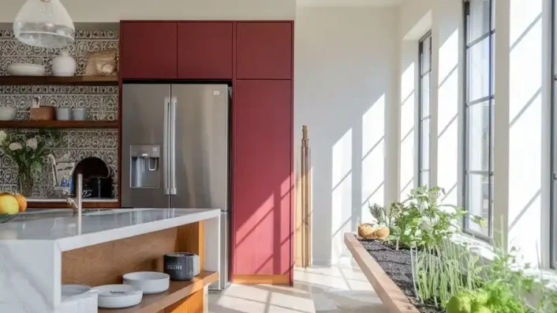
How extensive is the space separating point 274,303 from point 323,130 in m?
2.50

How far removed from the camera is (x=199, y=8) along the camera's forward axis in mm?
5724

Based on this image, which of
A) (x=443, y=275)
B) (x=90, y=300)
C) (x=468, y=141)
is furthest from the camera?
(x=468, y=141)

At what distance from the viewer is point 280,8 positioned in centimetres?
574

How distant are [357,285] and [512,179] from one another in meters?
2.37

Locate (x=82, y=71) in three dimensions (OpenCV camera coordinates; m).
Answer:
(-1.96, -0.85, 6.04)

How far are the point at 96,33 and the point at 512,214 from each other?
430cm

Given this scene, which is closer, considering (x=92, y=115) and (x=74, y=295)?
(x=74, y=295)

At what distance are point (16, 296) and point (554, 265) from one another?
293 cm

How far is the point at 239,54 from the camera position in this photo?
567cm

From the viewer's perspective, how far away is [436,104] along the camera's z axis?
5.33 m

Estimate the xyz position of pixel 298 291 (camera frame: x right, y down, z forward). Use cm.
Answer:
(17, 118, 537)

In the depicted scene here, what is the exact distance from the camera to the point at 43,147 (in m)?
5.86

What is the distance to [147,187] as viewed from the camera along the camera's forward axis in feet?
17.6

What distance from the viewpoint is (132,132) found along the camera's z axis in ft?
17.8

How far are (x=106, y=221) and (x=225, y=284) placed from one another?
3.01m

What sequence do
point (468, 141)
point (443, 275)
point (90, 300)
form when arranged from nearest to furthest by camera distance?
point (90, 300) < point (443, 275) < point (468, 141)

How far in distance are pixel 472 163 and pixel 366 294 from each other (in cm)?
140

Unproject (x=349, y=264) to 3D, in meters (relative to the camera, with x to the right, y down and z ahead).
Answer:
(0.77, 1.18, 6.73)

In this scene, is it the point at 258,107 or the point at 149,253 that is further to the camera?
the point at 258,107

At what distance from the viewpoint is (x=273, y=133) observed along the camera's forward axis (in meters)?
5.67

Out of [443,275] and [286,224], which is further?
[286,224]

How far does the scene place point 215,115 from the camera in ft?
17.8
